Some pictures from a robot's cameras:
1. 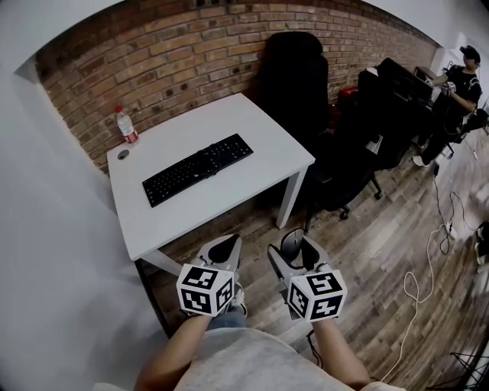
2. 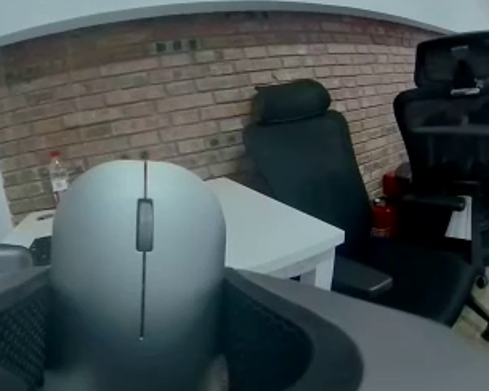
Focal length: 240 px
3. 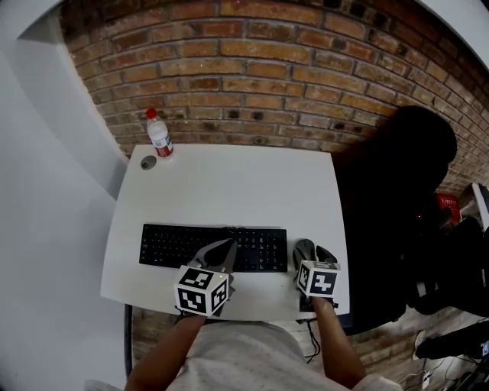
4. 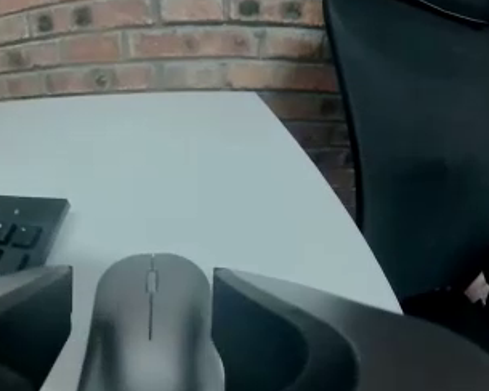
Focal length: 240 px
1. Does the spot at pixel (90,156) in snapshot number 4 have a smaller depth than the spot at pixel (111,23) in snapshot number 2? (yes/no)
Yes.
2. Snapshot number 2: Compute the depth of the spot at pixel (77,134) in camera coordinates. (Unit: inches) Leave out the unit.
28.7
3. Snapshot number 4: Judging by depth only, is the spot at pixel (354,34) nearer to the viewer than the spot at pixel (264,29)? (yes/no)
Yes.
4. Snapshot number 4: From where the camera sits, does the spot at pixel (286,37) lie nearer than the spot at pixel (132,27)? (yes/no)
No.
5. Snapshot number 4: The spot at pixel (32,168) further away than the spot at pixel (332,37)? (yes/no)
No.
